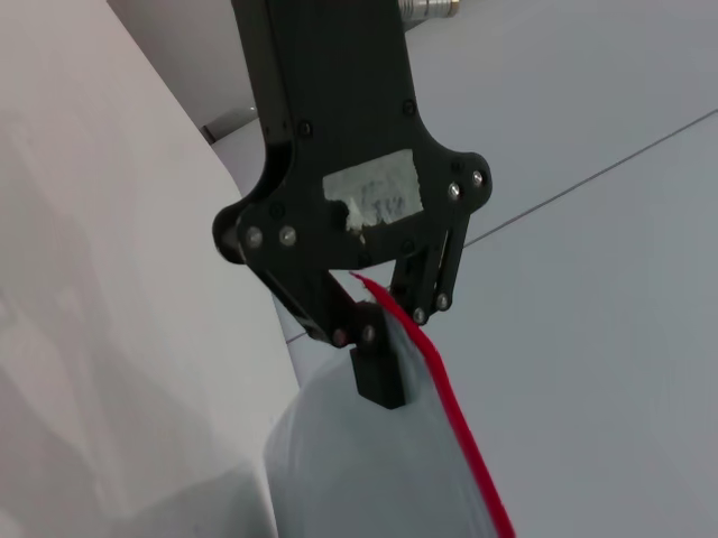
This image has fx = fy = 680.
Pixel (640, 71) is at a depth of 26.5 inches.
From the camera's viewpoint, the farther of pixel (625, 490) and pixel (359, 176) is pixel (625, 490).
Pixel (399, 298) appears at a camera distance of 7.8 inches.
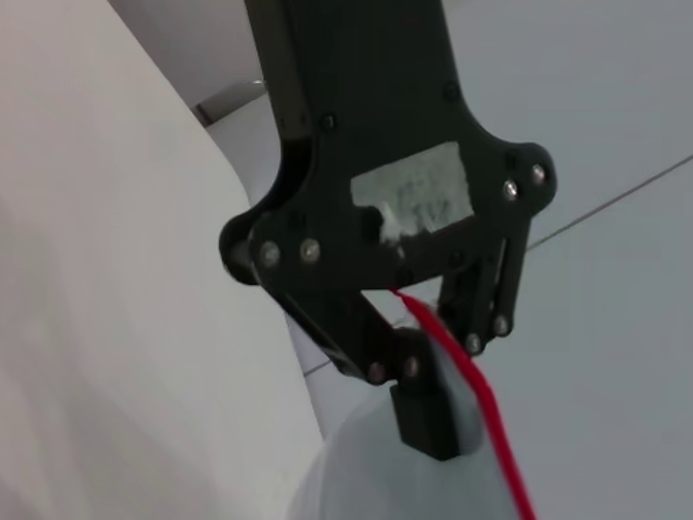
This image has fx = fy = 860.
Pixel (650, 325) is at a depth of 22.2 inches.
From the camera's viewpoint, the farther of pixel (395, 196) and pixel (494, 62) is pixel (494, 62).
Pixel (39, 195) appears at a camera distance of 14.4 inches.
